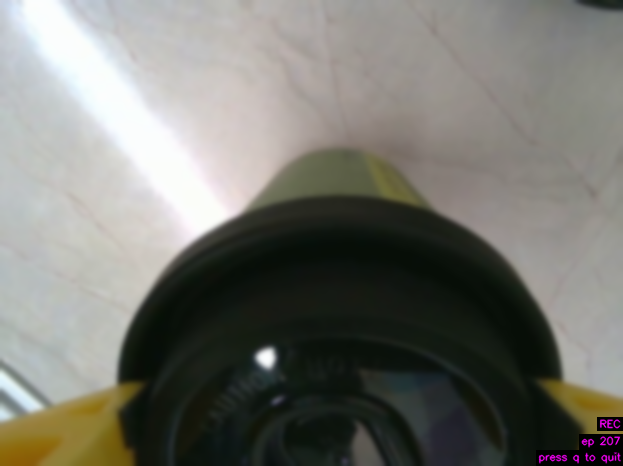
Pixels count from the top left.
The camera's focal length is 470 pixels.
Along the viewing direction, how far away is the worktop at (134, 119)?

7.6 inches.

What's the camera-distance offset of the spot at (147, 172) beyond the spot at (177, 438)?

4.7 inches.

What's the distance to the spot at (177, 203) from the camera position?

8.1 inches.

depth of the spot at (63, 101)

7.5 inches.

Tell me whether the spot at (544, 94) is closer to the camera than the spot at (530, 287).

Yes.

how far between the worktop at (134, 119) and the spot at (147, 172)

0.9 inches.

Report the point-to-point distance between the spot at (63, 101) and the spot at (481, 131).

6.6 inches.

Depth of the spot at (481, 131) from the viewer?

7.3 inches.

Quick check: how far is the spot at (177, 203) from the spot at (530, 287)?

6.4 inches.

